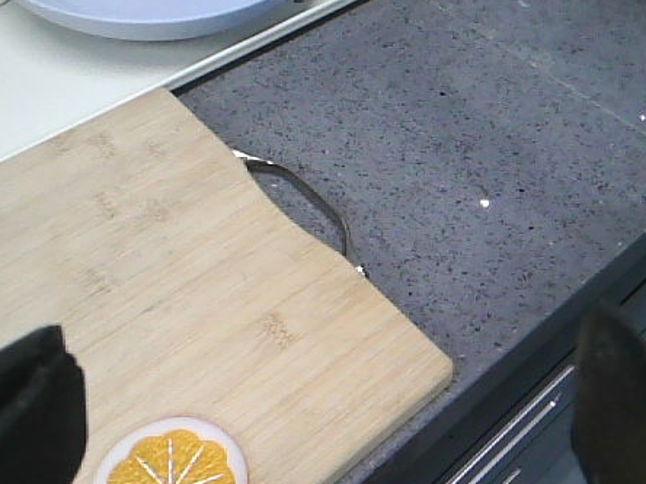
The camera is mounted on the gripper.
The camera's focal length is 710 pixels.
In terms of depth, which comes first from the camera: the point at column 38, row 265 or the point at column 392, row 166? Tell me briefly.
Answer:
The point at column 38, row 265 sits closer.
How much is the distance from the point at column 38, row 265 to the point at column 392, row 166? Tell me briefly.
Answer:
186 mm
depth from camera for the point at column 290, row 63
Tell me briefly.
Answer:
Close to 450 mm.
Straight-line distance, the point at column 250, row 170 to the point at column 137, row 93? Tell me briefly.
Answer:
About 84 mm, straight-line.
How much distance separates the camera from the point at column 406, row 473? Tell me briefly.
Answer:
Roughly 341 mm.
